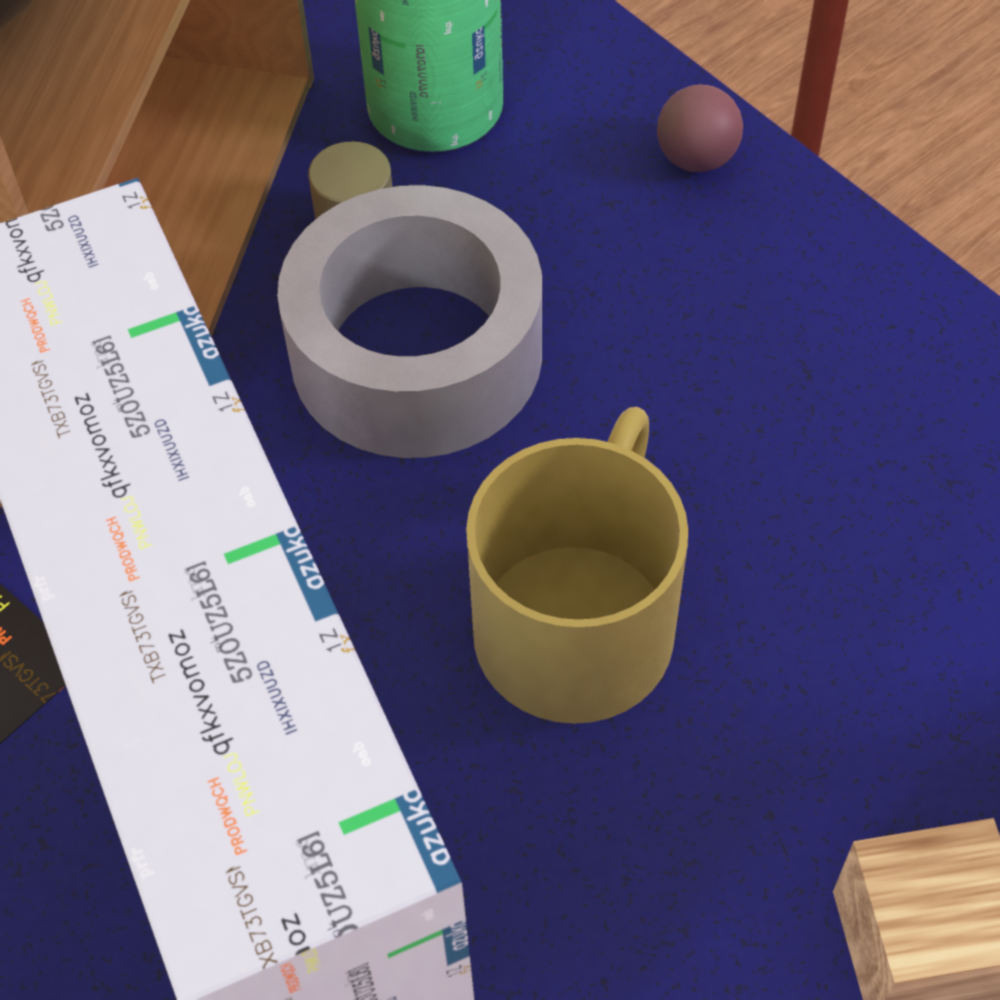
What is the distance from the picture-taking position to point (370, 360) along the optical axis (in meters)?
0.708

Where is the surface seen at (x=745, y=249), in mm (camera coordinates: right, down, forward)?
(112, -115, 799)

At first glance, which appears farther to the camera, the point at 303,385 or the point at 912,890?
the point at 303,385

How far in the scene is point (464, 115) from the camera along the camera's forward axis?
32.03 inches

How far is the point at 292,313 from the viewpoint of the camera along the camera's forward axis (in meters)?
0.722

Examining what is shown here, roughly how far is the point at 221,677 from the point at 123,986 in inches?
11.72

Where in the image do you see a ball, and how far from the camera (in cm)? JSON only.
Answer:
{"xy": [699, 128], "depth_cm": 79.3}

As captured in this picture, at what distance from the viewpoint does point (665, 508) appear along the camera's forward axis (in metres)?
0.646

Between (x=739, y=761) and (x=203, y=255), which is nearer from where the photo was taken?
(x=739, y=761)

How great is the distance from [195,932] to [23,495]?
0.367 ft

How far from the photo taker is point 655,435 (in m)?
0.744

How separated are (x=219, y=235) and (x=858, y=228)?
0.965 feet

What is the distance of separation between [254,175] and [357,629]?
246 millimetres

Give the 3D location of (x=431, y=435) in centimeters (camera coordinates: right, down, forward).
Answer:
(-2.9, -2.7, 72.7)

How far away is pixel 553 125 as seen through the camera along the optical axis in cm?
84.3

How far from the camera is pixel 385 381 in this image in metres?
0.703

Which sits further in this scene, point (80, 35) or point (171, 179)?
point (171, 179)

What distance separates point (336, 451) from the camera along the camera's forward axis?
29.24 inches
